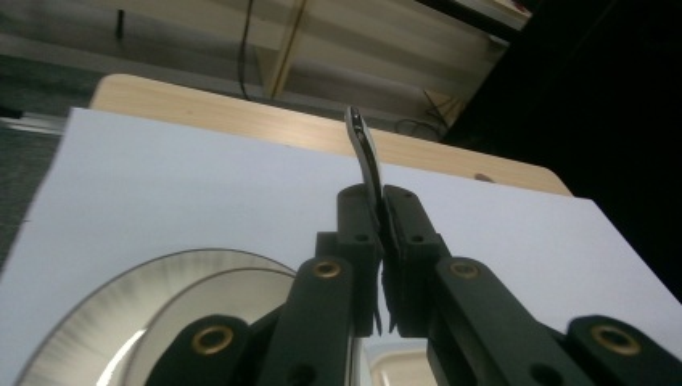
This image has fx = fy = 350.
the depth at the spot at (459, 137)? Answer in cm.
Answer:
About 155.9 centimeters.
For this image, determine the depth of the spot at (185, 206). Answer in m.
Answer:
Its depth is about 0.292 meters.
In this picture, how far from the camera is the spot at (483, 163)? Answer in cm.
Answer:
The depth is 61.7 centimeters.
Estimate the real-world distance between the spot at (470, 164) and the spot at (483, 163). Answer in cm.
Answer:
About 3.9 centimeters, straight-line.
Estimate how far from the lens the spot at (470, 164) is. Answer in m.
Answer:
The camera is 0.594 meters from the spot at (470, 164).
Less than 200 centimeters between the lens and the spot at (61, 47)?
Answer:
Yes.
